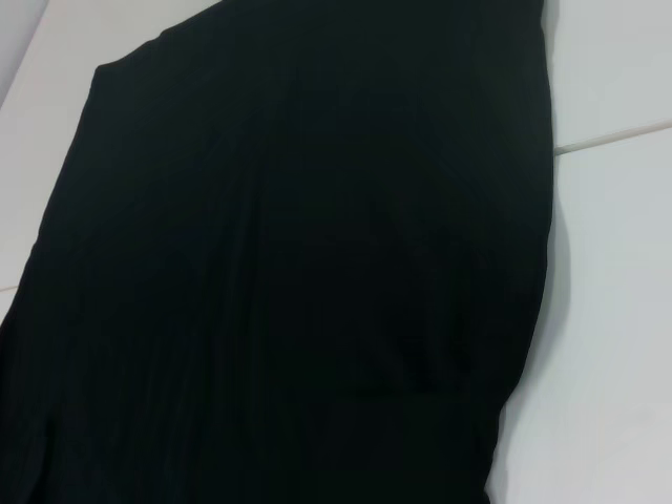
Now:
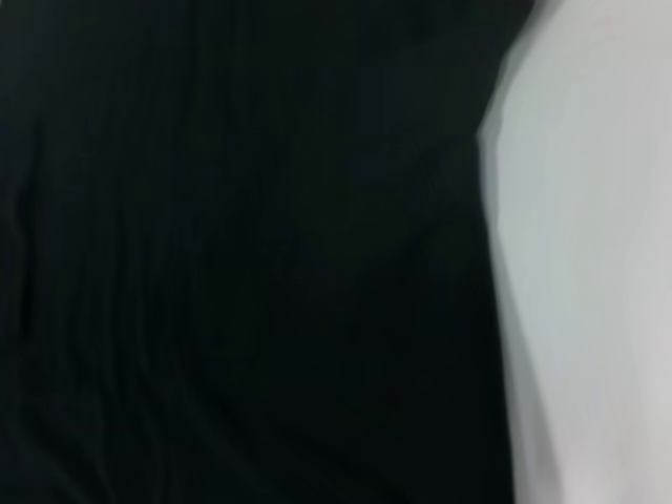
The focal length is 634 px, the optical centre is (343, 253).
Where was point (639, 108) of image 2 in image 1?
[642, 467]
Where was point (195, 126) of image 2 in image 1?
[214, 431]
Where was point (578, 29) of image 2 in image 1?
[573, 380]
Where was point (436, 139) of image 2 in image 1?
[453, 475]
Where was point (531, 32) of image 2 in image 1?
[530, 376]
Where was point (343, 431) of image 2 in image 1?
out of view
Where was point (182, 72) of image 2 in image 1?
[201, 374]
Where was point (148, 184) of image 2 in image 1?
[164, 490]
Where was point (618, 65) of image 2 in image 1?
[616, 421]
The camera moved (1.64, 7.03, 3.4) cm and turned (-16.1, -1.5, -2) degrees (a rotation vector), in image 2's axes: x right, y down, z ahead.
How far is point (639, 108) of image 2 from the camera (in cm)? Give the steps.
In image 1: (642, 467)
Lens distortion: small
Without the rotation = (642, 467) rotated by (16.1, 1.5, 2) degrees = (641, 293)
Parallax in y = 293 - 108 = 185 px
Pixels from centre = 293 - 253 = 40 px
Depth = (focal length * move down - pixels from centre * move ahead) / parallax = (634 * 7.03 - 40 * 3.4) / 185 = (4457.02 - 136) / 185 = 4321.02 / 185 = 23.4 cm
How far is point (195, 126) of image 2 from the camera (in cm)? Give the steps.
In image 1: (214, 431)
Lens distortion: small
Without the rotation = (214, 431) rotated by (16.1, 1.5, 2) degrees = (233, 244)
Parallax in y = 244 - 126 = 118 px
Pixels from centre = 244 - 253 = -9 px
Depth = (focal length * move down - pixels from centre * move ahead) / parallax = (634 * 7.03 - (-9) * 3.4) / 118 = (4457.02 - (-30.6)) / 118 = 4487.62 / 118 = 38.0 cm
